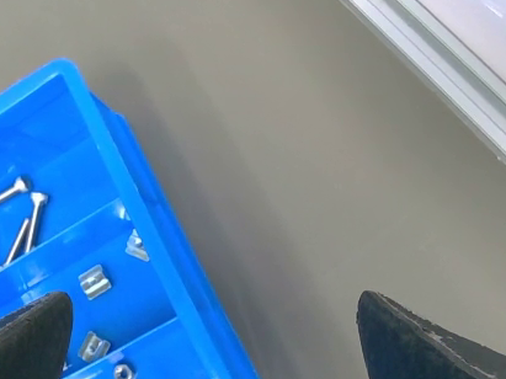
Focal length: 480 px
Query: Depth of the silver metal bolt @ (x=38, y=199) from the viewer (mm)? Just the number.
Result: 368
